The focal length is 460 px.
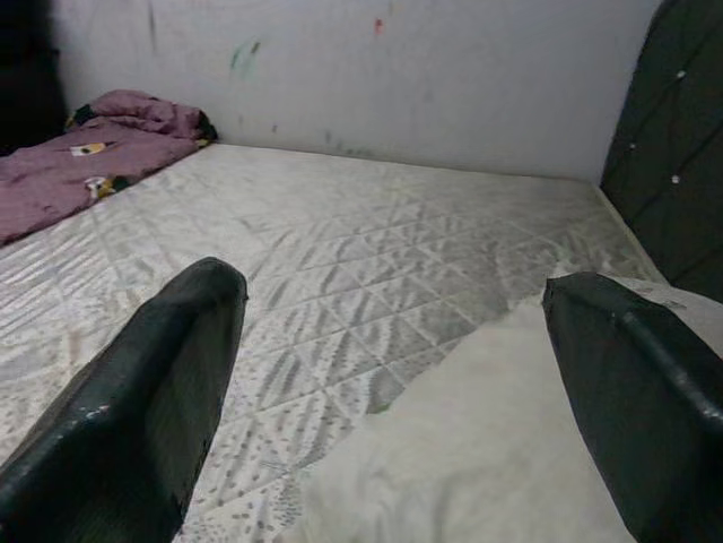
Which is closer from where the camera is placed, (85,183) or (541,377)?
(541,377)

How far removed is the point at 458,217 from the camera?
114.3 cm

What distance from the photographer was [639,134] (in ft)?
3.702

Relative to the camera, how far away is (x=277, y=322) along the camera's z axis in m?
0.752

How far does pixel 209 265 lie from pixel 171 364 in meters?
0.031

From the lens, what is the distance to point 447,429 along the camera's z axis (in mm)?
415

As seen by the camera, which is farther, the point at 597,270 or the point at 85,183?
the point at 85,183

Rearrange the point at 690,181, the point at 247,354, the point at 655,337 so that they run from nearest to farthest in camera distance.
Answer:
the point at 655,337
the point at 247,354
the point at 690,181

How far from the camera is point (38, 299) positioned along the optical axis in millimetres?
785

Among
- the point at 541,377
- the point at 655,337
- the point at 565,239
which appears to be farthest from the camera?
the point at 565,239

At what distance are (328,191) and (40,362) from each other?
780mm

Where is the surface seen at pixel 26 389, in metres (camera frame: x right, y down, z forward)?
(-0.450, 0.165, 0.611)

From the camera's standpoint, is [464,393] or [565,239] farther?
[565,239]

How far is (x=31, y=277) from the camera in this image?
841mm

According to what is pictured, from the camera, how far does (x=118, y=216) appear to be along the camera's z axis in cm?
107.2

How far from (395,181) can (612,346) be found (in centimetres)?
129.5

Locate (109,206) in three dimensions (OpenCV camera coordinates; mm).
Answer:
(-623, -146, 1120)

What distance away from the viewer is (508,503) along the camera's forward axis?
1.130 feet

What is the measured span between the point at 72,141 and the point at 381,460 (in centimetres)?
149.3

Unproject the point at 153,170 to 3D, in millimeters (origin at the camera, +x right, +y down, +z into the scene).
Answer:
(-604, -275, 1314)

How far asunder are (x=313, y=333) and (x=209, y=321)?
26.19 inches

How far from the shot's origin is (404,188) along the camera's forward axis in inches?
50.93

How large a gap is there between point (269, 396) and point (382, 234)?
0.522 meters
